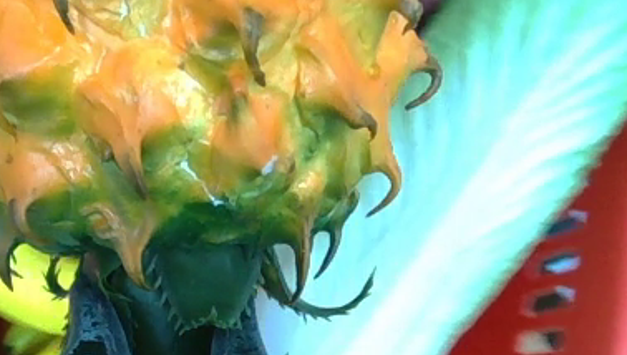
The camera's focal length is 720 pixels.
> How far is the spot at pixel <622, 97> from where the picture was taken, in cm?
Approximately 24.5 centimetres.
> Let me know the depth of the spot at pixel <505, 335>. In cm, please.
Around 29.1 centimetres.
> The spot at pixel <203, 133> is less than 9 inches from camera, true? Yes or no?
Yes
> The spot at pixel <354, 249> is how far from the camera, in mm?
Depth: 247 millimetres.
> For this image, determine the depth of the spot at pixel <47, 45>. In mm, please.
Approximately 97 millimetres.
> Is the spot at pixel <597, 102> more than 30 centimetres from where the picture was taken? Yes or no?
No
